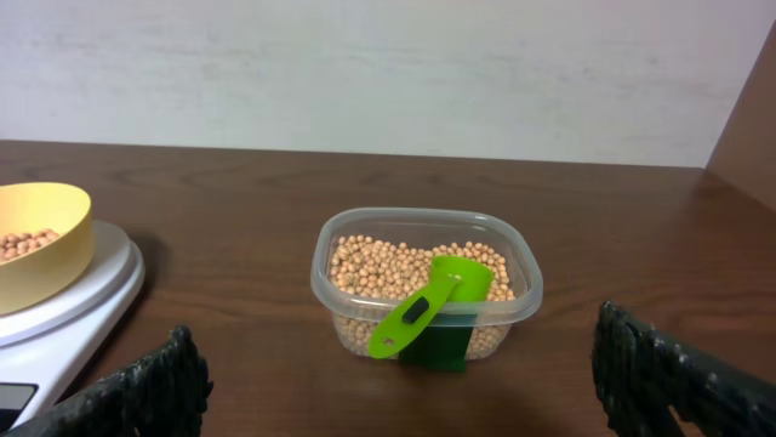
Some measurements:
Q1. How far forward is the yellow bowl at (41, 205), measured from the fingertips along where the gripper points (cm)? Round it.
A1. 22

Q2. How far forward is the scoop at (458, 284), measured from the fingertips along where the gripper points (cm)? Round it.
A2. 16

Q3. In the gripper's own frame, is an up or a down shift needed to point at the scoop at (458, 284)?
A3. down

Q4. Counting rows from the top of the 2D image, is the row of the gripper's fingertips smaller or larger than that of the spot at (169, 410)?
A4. smaller

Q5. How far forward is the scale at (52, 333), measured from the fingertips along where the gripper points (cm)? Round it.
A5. 14

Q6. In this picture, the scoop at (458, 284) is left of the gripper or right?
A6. right

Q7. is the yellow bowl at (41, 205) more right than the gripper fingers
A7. no

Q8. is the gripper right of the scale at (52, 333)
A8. yes

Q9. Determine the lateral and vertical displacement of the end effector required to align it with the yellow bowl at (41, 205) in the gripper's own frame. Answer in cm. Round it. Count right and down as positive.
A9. (-28, 5)

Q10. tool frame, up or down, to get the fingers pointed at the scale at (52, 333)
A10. down

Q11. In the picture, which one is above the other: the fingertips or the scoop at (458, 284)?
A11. the scoop at (458, 284)

